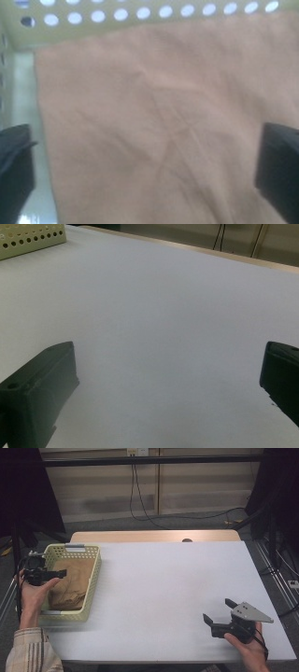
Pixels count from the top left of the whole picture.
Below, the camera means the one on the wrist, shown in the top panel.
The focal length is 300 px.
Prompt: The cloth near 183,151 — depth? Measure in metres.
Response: 0.154 m

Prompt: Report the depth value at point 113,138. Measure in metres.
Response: 0.154 m

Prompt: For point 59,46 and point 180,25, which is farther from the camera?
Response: point 180,25

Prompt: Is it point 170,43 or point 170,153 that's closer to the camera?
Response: point 170,153

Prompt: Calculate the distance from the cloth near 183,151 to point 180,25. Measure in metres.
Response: 0.091 m

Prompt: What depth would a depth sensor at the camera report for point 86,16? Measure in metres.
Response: 0.192 m

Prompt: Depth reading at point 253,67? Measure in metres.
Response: 0.188 m

